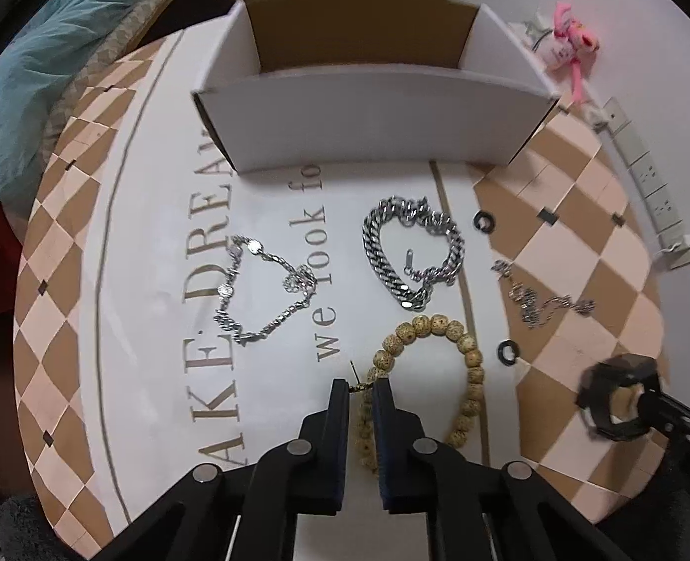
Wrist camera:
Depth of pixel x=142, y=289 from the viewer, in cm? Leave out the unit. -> 15.3
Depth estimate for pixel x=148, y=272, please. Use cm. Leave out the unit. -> 15.6
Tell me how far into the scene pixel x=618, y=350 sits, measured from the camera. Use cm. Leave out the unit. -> 14.1
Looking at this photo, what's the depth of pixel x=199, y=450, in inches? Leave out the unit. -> 5.1
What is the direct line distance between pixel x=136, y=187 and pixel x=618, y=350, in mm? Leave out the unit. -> 352
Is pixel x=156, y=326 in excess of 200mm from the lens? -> No
